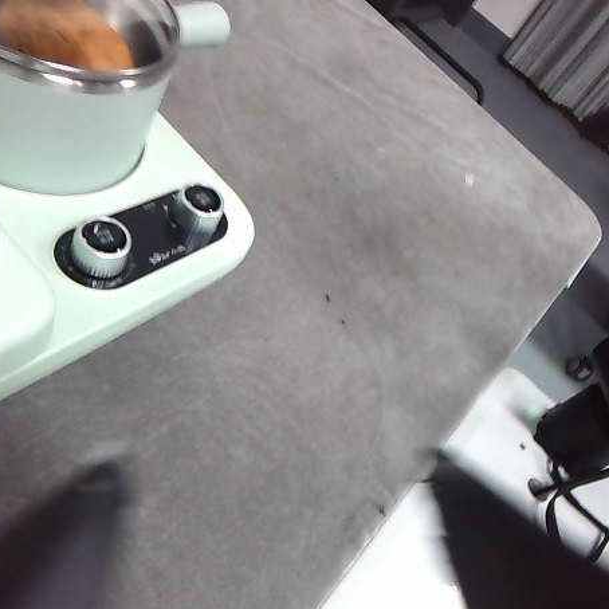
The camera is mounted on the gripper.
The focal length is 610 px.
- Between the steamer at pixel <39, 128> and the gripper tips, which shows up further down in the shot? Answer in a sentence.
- In the shot, the gripper tips appear further down.
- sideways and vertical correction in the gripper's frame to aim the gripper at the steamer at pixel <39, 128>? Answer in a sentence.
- To center the steamer at pixel <39, 128> on the tool axis, the gripper moves 13.5 cm to the left and 5.3 cm up.
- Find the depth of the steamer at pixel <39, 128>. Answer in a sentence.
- I'd estimate 34.5 cm.
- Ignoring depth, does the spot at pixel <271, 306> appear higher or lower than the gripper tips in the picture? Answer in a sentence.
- The spot at pixel <271, 306> is higher in the picture.
